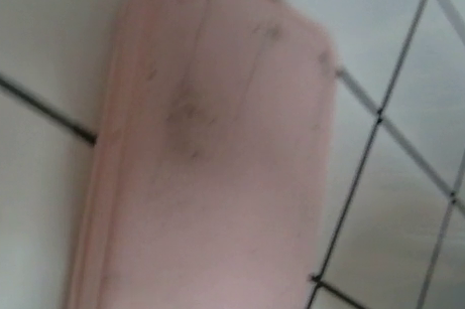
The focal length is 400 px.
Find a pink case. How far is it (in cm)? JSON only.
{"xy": [189, 294], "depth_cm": 12.5}
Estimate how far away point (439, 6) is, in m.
0.250
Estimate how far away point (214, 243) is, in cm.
13.0
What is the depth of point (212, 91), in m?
0.127
